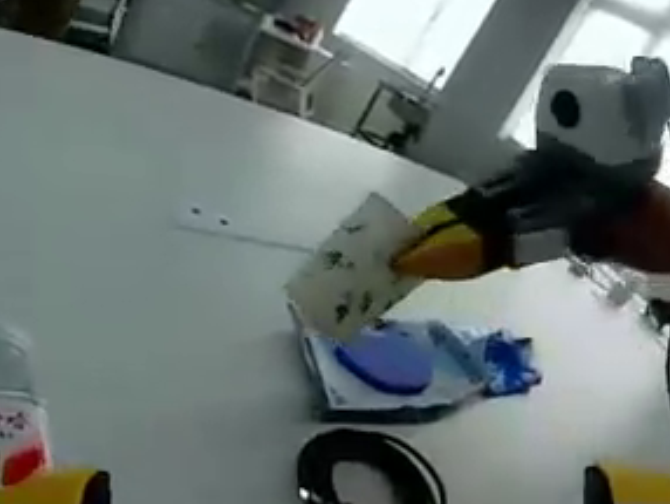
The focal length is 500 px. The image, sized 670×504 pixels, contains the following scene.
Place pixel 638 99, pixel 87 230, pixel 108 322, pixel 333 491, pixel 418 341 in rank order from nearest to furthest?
pixel 638 99 < pixel 333 491 < pixel 108 322 < pixel 87 230 < pixel 418 341

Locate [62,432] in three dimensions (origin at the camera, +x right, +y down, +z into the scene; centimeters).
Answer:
(-15.6, 10.1, 23.6)

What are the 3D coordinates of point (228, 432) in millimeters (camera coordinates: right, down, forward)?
(-71, 118, 305)

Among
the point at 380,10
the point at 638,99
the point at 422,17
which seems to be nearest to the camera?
the point at 638,99

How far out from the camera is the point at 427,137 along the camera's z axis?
338.6cm

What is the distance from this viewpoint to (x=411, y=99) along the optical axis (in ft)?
10.292

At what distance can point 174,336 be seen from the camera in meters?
0.356

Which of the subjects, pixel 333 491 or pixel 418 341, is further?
pixel 418 341

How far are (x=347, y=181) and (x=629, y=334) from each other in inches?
32.90

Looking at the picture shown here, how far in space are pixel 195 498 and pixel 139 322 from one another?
0.147 m

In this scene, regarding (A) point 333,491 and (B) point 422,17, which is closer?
(A) point 333,491

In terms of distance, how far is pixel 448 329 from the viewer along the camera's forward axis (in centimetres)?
52.8

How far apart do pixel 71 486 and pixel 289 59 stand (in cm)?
369.6

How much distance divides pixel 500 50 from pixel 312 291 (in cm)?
321.6

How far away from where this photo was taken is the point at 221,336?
0.383 m

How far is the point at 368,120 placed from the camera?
3533 millimetres

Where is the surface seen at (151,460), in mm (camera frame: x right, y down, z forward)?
(-108, 121, 256)

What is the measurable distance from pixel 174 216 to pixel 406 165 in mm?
947

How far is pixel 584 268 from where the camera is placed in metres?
1.436

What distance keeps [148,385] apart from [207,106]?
69.8 cm

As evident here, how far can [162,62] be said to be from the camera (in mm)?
1481

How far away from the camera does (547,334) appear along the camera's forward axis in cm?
76.7

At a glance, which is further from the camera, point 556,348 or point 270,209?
point 556,348
